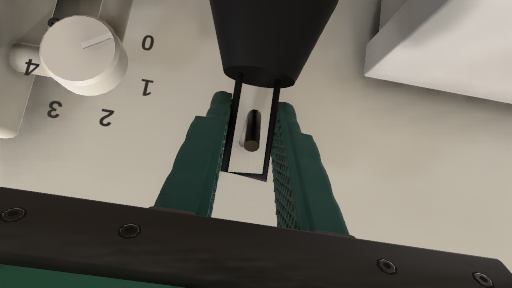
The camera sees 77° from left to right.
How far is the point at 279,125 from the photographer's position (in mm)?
171

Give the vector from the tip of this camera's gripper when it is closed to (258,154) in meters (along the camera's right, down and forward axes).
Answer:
(0.005, 0.027, 0.058)

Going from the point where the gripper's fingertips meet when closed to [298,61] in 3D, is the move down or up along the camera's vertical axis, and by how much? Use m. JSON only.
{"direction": "up", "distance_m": 0.027}

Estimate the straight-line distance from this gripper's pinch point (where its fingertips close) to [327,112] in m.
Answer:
0.10

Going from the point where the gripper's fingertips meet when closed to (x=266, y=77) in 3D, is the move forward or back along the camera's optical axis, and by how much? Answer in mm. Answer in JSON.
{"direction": "back", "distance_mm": 19}

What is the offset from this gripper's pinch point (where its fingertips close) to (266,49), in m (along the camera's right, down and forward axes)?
(0.008, -0.032, -0.034)

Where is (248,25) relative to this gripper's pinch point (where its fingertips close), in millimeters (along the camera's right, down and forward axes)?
(-1, -43, -37)

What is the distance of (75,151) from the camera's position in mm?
251

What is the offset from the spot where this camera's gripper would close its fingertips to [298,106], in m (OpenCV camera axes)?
(0.039, -0.013, 0.069)

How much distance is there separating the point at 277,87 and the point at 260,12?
0.04m

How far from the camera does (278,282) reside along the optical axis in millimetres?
65

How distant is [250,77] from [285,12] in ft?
0.14

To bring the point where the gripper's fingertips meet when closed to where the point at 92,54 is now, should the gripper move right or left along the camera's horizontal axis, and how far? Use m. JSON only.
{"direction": "left", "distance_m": 0.086}

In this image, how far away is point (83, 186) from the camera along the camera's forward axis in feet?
0.81

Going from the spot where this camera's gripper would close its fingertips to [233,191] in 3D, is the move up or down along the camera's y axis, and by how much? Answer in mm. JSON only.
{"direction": "down", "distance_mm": 57}

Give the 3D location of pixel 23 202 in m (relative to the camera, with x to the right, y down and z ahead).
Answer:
(-0.051, 0.013, 0.072)

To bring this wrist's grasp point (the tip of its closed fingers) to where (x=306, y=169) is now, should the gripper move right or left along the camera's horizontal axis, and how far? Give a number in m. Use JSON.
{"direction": "right", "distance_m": 0.023}

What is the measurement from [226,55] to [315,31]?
0.05 meters

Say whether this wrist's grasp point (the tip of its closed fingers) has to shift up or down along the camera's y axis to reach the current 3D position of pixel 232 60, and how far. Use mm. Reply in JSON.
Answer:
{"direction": "up", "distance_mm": 27}

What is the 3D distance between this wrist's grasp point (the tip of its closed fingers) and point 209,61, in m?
0.09
